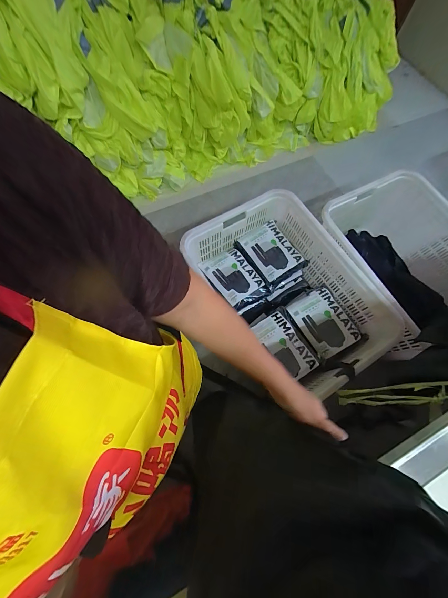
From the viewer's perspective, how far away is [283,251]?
1.217 meters

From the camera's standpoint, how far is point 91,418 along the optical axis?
176 mm

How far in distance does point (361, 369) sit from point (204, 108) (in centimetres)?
143.3

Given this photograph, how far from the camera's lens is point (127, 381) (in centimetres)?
20.4

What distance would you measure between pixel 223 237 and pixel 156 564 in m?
1.337

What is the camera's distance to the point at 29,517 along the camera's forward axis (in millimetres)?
143

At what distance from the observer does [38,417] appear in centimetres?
14.3

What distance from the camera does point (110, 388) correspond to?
0.187 metres

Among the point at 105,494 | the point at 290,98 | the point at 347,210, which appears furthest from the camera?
the point at 290,98

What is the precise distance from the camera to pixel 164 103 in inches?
50.85

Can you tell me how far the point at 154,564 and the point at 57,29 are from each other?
207.1 cm

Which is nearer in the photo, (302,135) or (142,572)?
(142,572)

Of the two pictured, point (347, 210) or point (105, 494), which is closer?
point (105, 494)

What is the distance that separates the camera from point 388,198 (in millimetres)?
1272

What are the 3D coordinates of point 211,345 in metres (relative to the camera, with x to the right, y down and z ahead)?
(-0.018, 0.067, 0.369)

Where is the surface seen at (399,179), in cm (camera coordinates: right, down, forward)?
(83.4, -56.8, 121.5)

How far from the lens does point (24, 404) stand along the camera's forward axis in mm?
137

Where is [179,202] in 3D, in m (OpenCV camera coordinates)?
(-0.264, -0.567, 1.514)

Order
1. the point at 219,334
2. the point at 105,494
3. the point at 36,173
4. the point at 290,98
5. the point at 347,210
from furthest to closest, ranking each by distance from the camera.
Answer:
the point at 290,98, the point at 347,210, the point at 219,334, the point at 105,494, the point at 36,173

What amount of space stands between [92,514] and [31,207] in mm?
223

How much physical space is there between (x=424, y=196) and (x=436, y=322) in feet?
2.693

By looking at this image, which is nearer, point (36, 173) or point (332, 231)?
point (36, 173)

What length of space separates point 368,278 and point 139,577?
1.437 metres
